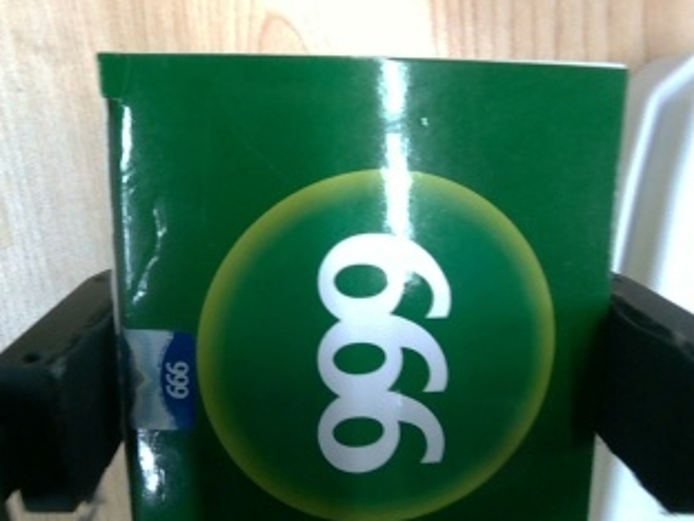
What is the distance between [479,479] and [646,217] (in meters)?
0.095

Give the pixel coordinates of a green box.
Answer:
(365, 295)

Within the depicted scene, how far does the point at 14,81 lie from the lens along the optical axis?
0.124 m

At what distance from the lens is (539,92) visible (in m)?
0.070

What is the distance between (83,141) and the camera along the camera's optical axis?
129 millimetres

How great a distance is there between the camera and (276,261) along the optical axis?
60 millimetres

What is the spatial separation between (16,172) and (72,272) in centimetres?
3.1

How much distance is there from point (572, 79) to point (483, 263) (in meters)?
0.029

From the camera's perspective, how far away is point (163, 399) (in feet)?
0.203

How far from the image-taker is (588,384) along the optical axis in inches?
2.79

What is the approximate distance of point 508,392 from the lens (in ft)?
0.256

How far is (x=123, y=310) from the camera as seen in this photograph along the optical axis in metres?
0.060

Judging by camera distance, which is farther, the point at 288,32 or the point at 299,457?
the point at 288,32

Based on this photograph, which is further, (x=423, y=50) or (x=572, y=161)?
(x=423, y=50)

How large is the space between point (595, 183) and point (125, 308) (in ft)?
0.224

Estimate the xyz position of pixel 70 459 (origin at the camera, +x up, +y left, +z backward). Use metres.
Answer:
(-0.027, 0.037, -0.062)

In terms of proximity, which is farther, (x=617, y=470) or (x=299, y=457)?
(x=617, y=470)

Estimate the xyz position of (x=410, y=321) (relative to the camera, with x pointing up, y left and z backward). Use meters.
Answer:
(-0.009, -0.009, -0.071)
